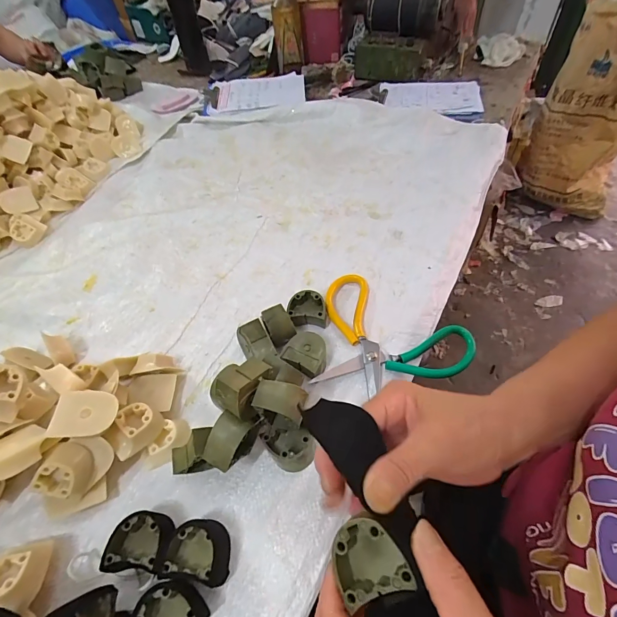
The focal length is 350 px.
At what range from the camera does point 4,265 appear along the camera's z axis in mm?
523

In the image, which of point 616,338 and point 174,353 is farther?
point 174,353

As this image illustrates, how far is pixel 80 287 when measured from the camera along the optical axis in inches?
18.70

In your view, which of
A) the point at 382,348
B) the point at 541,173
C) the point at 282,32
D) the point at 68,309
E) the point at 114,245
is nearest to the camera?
the point at 382,348

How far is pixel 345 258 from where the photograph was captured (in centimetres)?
49.1

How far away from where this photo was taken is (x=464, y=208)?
0.544 metres

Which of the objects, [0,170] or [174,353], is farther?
[0,170]

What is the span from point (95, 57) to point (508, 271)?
1.427m

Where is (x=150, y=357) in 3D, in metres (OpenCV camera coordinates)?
(-0.163, 0.050, 0.366)

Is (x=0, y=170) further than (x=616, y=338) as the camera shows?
Yes

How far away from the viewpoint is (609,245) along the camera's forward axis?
54.89 inches

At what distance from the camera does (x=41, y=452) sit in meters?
0.294

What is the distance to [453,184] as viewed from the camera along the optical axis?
1.882 feet

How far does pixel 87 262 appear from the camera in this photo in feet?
1.648

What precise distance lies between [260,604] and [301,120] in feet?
2.435

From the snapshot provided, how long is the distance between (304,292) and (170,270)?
20.1 cm

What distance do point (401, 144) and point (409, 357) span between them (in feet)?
1.397

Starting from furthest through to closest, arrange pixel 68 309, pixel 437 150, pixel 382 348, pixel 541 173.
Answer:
pixel 541 173, pixel 437 150, pixel 68 309, pixel 382 348

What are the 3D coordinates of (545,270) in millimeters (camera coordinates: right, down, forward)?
(888, -141, 1332)

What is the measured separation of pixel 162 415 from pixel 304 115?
620 millimetres

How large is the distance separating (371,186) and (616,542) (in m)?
0.514

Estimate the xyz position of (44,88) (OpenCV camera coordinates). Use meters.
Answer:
(-0.485, -0.404, 0.651)

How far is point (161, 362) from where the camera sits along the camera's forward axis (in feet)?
1.211
